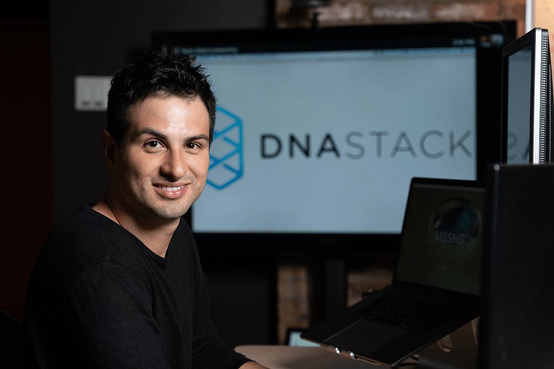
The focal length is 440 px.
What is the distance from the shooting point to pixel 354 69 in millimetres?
2027

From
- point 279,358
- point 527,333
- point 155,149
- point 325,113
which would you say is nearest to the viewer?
point 527,333

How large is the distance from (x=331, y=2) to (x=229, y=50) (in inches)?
22.6

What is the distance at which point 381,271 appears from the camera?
7.50 feet

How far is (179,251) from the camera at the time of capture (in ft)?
3.99

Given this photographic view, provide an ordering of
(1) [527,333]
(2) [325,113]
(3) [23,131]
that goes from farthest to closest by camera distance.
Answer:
(3) [23,131]
(2) [325,113]
(1) [527,333]

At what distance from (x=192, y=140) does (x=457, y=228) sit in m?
0.68

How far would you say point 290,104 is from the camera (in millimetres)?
2064

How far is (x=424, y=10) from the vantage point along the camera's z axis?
2.15 metres

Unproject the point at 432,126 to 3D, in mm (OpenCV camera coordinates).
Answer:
(709, -264, 2012)

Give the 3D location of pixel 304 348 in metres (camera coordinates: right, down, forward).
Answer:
(0.08, 0.48, 1.29)

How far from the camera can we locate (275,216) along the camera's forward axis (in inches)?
83.0

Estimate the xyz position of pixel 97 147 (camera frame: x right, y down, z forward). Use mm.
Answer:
(-917, -190, 2264)

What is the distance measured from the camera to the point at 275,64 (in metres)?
2.06

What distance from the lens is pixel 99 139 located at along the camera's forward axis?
2.25 m

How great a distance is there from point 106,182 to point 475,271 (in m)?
1.84

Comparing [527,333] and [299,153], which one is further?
[299,153]

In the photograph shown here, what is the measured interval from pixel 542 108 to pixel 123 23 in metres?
2.02

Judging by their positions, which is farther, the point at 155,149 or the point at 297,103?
the point at 297,103

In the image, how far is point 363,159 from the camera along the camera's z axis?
206 centimetres

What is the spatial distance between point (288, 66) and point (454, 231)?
122 cm

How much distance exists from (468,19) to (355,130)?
79 centimetres
